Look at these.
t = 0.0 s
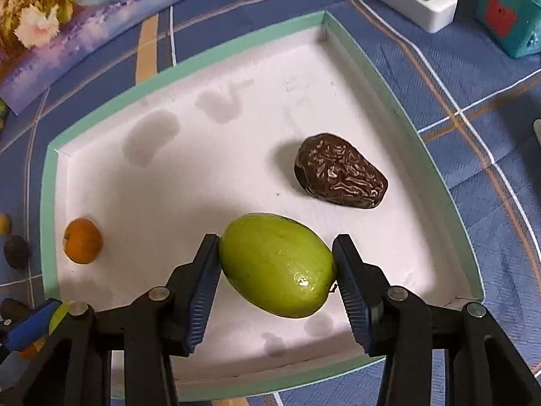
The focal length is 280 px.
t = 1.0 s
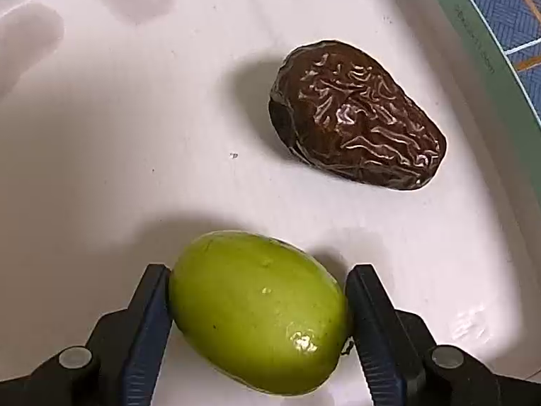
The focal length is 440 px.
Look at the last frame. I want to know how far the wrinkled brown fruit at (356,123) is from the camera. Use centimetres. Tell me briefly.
Approximately 11.6 cm.

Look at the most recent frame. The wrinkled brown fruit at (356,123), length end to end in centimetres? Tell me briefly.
Looks like 5.5 cm.

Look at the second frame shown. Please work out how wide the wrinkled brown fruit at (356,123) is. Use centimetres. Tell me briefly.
Something like 3.4 cm.

